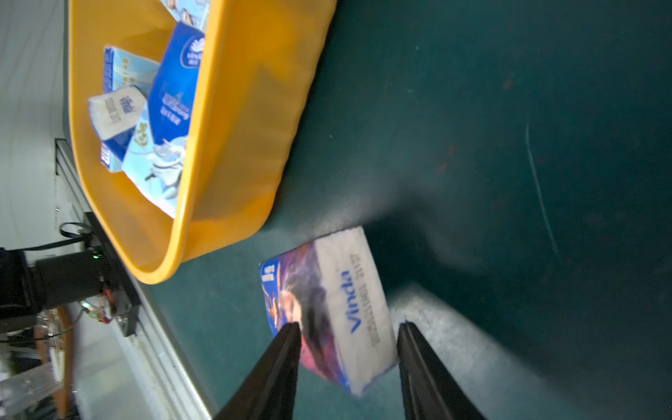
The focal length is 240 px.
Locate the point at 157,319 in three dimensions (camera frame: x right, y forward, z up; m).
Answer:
(-0.223, 0.288, -0.128)

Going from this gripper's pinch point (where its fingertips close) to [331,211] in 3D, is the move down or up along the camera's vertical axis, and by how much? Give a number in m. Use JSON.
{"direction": "up", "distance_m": 0.048}

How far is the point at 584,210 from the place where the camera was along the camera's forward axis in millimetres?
83

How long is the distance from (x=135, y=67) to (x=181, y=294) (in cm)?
20.0

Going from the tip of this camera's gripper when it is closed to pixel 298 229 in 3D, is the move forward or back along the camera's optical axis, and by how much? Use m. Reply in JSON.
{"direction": "forward", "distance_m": 0.058}

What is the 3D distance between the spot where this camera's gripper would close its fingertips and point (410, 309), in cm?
4.3

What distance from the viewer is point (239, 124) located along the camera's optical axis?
0.340 feet

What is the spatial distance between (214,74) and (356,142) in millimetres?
69

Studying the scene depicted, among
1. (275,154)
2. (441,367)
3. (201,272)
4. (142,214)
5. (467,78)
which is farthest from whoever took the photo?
(201,272)

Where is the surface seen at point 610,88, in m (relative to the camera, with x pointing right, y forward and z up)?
(0.090, 0.078, 0.037)

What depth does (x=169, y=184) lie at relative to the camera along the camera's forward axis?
0.114 meters

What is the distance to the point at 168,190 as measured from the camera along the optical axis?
11.5 cm

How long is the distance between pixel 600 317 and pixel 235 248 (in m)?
0.208

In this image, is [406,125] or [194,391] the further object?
[194,391]

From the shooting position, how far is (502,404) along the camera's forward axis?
102mm

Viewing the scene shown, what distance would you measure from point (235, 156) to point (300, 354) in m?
0.085

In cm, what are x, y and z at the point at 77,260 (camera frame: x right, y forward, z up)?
(-34.7, 31.1, -6.6)

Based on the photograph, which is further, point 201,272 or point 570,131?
point 201,272

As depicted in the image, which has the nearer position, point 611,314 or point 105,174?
point 611,314

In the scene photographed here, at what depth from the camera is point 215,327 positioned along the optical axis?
0.719 feet

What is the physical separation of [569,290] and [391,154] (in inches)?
3.36

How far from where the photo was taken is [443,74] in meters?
0.103

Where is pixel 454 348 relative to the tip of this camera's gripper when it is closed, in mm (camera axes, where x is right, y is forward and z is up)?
(53, 14, -10)

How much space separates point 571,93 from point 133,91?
0.220 metres

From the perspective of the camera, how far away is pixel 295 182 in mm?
151

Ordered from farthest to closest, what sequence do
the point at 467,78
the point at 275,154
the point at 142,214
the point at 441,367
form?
the point at 142,214 > the point at 275,154 > the point at 467,78 > the point at 441,367

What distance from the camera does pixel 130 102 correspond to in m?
0.142
